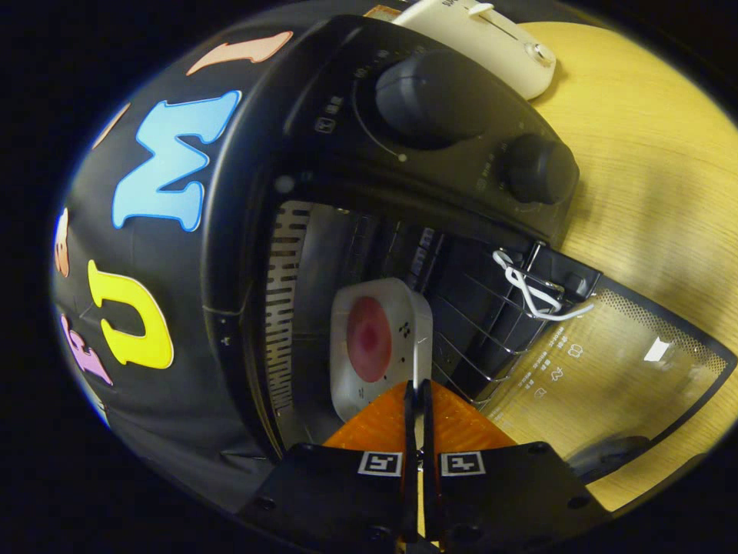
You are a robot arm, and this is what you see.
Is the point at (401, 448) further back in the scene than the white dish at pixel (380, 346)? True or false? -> False
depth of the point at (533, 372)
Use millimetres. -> 132
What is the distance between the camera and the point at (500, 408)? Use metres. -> 0.146
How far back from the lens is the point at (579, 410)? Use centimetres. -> 8.8
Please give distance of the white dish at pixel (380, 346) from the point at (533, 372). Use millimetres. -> 116
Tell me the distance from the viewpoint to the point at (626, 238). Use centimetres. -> 8.5
